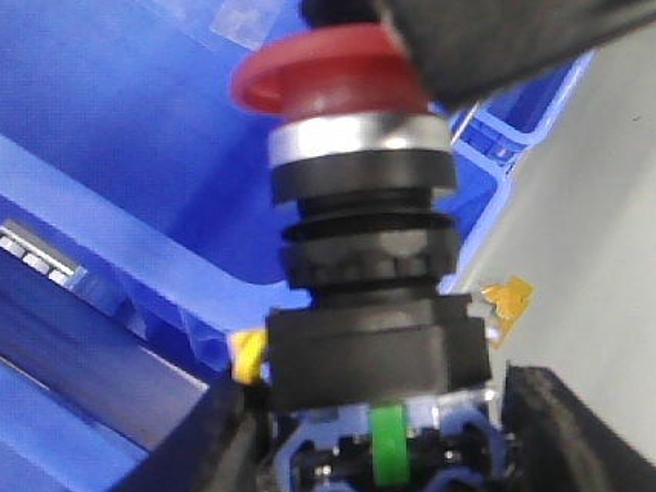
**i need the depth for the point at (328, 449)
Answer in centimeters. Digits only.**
10.8

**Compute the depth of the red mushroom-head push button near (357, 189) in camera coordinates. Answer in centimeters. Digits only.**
10.8

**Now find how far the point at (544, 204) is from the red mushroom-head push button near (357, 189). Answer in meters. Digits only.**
1.234

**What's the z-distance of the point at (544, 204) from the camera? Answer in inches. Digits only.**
50.5

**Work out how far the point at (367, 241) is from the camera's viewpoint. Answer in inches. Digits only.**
4.2

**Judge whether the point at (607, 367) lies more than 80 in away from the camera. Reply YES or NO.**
NO.

